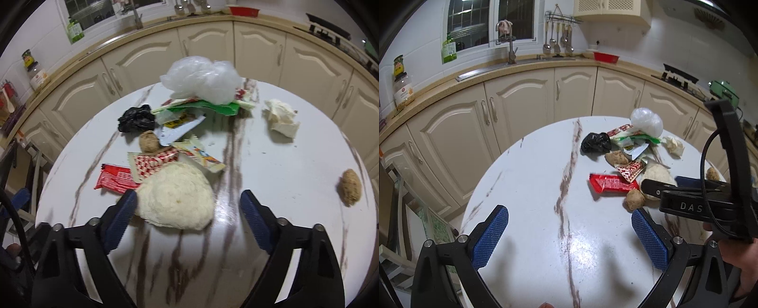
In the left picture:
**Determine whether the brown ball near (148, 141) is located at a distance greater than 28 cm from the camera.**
no

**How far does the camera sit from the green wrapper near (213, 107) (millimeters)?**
149 mm

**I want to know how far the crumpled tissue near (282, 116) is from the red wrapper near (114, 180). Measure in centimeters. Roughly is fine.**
19 cm

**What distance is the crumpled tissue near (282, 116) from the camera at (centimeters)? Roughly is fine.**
13 cm

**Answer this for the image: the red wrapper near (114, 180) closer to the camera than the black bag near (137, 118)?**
yes

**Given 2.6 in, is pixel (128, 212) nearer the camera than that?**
no

